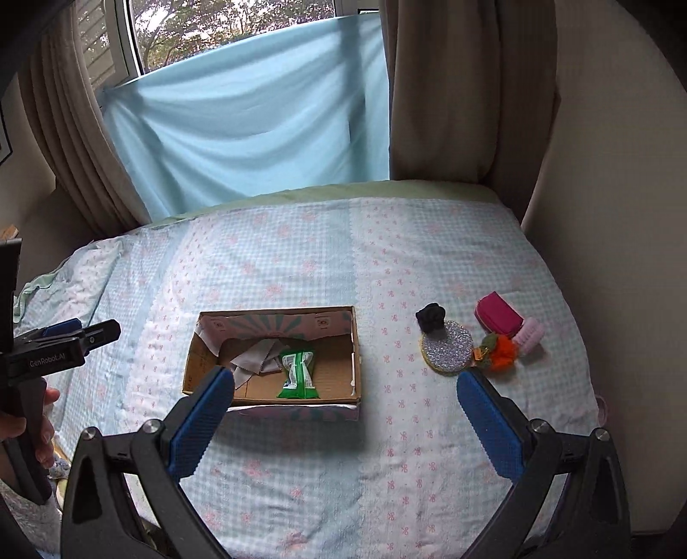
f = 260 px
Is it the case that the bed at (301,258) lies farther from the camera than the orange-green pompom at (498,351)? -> yes
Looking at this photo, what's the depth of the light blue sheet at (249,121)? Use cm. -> 82.1
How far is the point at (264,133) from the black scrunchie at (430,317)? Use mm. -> 924
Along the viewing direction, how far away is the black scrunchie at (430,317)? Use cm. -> 47.4
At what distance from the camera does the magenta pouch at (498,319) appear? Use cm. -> 46.7
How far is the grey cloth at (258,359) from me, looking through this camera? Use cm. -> 49.6
